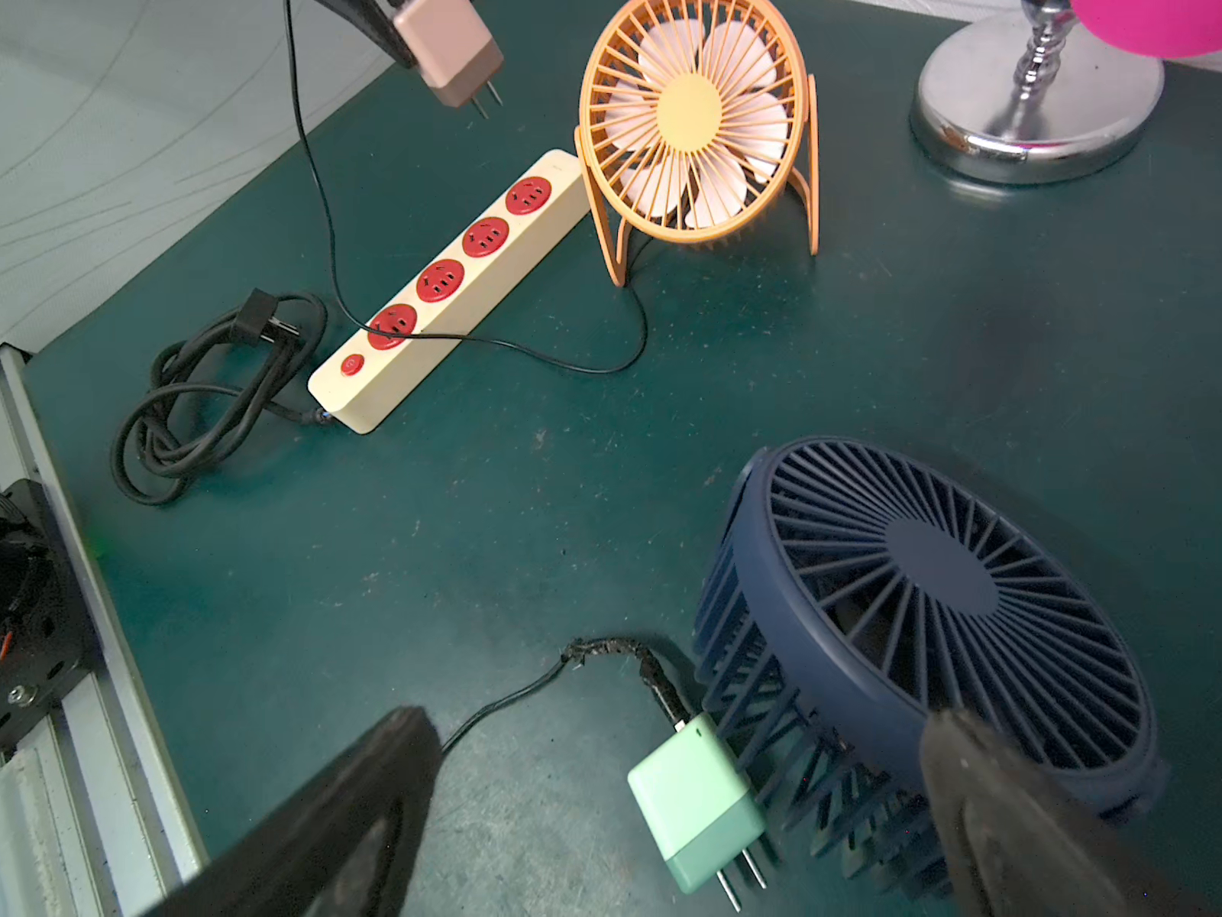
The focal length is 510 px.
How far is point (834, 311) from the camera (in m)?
0.335
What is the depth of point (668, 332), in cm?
35.4
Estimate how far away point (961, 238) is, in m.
0.341
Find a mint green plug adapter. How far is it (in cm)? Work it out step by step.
Pixel: (696, 800)
Edge pixels: (657, 845), (752, 794)
Apparent span = √((752 − 657)² + (845 − 794)²) = 108 px
Actual span ≈ 4.2 cm
Depth = focal length × actual span ÷ apparent span = 510 × 4.2 ÷ 108 = 19.8 cm
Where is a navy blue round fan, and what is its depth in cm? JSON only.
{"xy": [884, 606], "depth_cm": 16.4}
